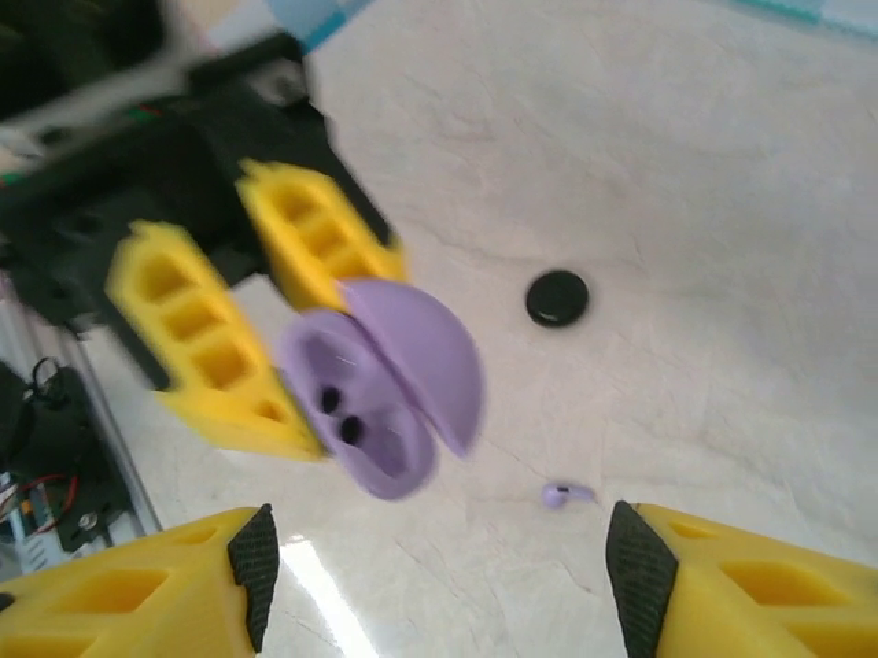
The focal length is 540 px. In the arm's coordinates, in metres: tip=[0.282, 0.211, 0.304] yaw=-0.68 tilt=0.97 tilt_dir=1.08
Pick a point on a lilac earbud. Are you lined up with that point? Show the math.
Lilac earbud: at (563, 494)
Where the gripper would land if lowered vertically: (565, 591)
Error right in the image ~ 0.007 m
Error up in the image ~ 0.058 m
Image right, in the arm's axes = (cos(yaw), sin(yaw)) = (cos(-0.68), sin(-0.68)) = (0.778, -0.629)
Image up, in the arm's axes = (-sin(yaw), cos(yaw)) = (0.629, 0.778)
Move = error right * image right + error up * image up = 0.007 * (0.778, -0.629) + 0.058 * (0.629, 0.778) = (0.042, 0.041) m
New position = tip + move = (0.282, 0.211) + (0.042, 0.041) = (0.324, 0.252) m
Length of the move = sqrt(0.042**2 + 0.041**2) = 0.059 m
Lined up (within 0.02 m)? 0.059 >= 0.02, so no
